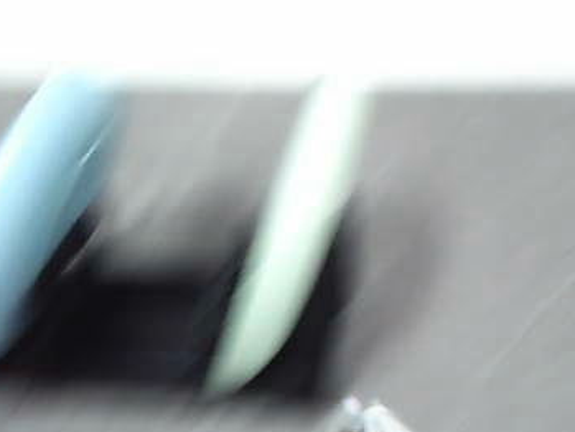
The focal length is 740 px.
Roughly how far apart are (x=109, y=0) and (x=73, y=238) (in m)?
0.43

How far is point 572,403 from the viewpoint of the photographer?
0.43 metres

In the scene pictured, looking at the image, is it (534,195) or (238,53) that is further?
(238,53)

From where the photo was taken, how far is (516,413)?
0.43 metres

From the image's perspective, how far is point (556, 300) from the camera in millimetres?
504

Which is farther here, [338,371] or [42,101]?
[338,371]

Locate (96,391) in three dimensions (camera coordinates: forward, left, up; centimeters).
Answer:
(47.7, 12.0, -11.1)

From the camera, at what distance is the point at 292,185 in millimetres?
353

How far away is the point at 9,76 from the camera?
866 mm

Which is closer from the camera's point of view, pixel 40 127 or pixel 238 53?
pixel 40 127

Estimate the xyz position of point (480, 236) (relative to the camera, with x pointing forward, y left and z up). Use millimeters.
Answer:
(575, -152, -16)

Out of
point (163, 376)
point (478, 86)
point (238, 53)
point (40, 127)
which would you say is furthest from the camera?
point (238, 53)

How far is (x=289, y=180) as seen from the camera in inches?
13.91

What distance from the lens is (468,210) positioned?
60.4 cm

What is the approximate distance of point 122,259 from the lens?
59.3 cm

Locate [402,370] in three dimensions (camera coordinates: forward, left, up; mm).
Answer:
(468, -74, -99)

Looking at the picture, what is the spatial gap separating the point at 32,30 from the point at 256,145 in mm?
343

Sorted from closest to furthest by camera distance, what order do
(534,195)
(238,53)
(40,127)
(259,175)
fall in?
(40,127) < (534,195) < (259,175) < (238,53)

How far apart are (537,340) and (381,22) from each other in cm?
43.9

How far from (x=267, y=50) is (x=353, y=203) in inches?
11.43

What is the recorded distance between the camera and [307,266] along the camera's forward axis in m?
0.38

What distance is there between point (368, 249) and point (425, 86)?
0.27 metres

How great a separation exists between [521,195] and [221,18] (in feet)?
1.31
